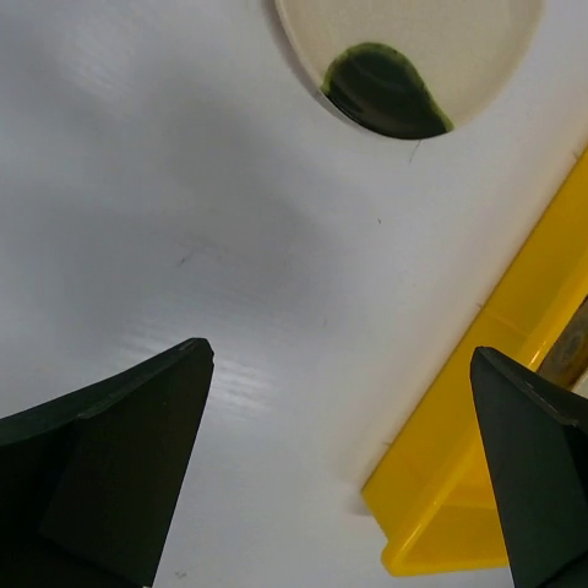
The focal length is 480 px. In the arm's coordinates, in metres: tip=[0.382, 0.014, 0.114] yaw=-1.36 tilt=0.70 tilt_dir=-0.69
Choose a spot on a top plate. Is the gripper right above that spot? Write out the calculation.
Top plate: pixel (410, 67)
Going straight down, the gripper lands at: (228, 252)
Gap right in the picture ≈ 0.096 m
Gap up in the picture ≈ 0.077 m
Picture right, in the arm's axes = (cos(yaw), sin(yaw)) = (cos(-1.36), sin(-1.36)) = (0.209, -0.978)
Picture up, in the arm's axes = (-sin(yaw), cos(yaw)) = (0.978, 0.209)
Move = gap right · picture right + gap up · picture up = 0.096 · (0.209, -0.978) + 0.077 · (0.978, 0.209) = (0.095, -0.078) m
New position = tip + move = (0.382, 0.014) + (0.095, -0.078) = (0.477, -0.064) m
Length of the move = √(0.095² + (-0.078)²) = 0.123 m
Lined up (within 0.02 m)? 0.123 ≥ 0.02, so no
